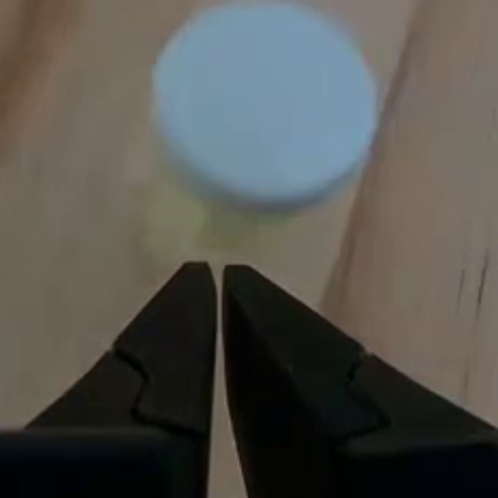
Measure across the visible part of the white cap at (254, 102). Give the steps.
Real span ≈ 2.8 cm
Endpoints: (152, 102), (377, 102)
Span in the image = 377 − 152 = 225 px
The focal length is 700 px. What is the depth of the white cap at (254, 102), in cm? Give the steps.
Distance from the camera = focal length × real span ÷ span in the image = 700 × 2.8 ÷ 225 = 8.7 cm
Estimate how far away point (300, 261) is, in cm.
14.5
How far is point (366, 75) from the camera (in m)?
0.086
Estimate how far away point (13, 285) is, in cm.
13.6
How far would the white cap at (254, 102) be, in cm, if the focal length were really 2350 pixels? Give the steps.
Distance from the camera = focal length × real span ÷ span in the image = 2350 × 2.8 ÷ 225 = 29.2 cm
